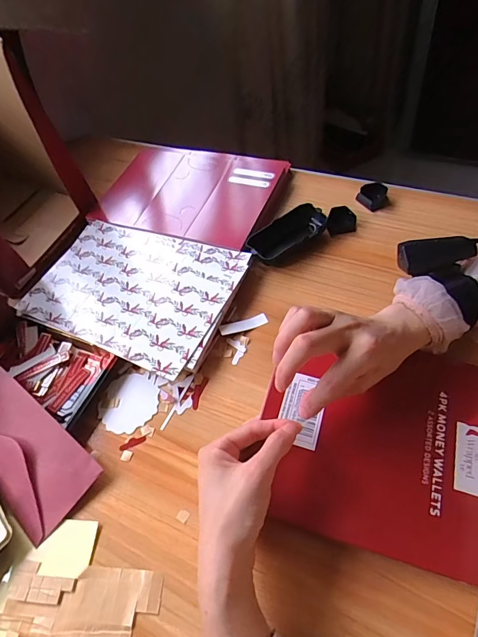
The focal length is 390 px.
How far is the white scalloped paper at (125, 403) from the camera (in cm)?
44.4
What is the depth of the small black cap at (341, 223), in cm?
53.7
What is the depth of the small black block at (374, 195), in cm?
55.4
